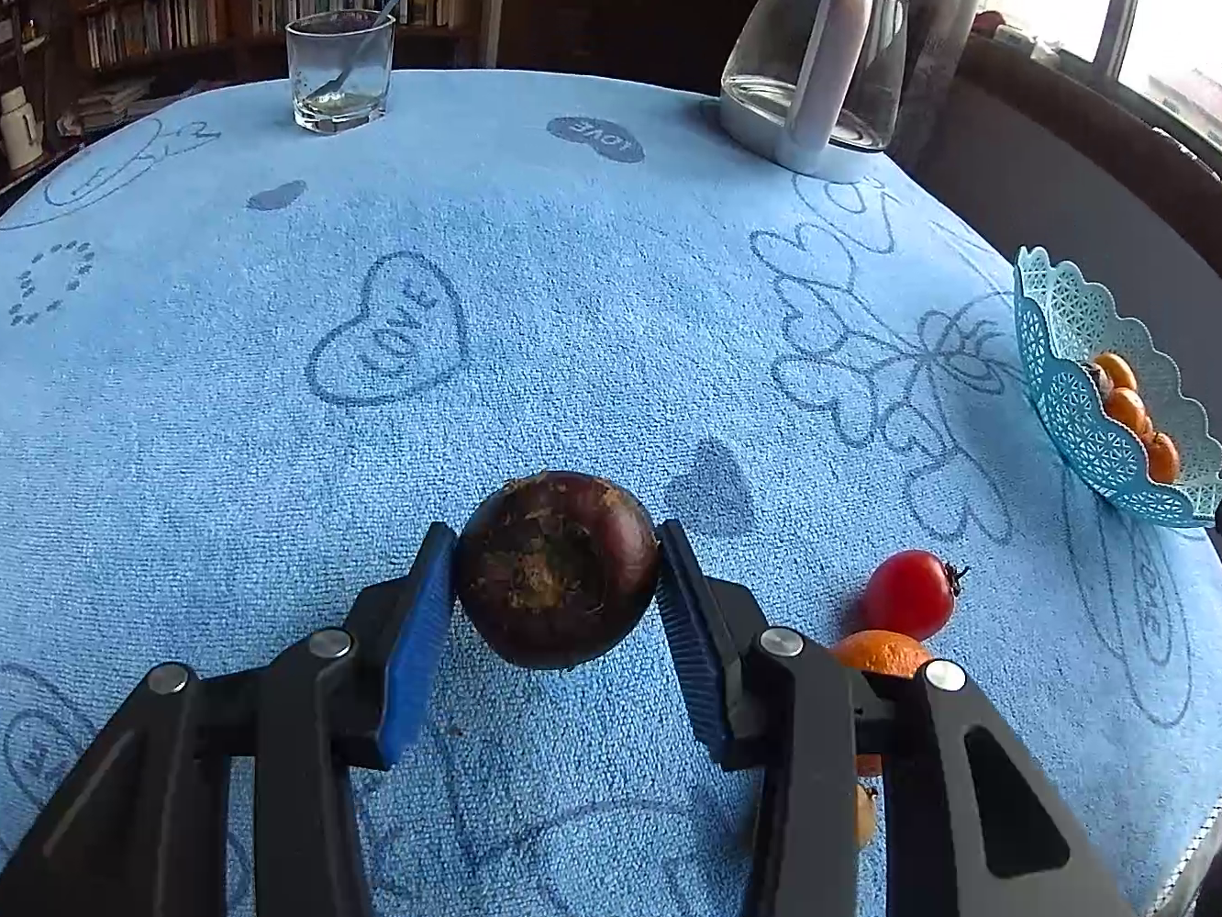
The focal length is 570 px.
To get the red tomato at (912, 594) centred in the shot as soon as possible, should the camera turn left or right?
Right
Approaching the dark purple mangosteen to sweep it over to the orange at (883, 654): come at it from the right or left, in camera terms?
Left
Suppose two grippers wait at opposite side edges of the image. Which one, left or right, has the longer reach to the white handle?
Left
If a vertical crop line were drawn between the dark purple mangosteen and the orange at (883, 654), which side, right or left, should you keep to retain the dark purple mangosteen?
Left
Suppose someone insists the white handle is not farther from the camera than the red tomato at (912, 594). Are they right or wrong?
Wrong
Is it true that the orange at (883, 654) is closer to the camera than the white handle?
Yes
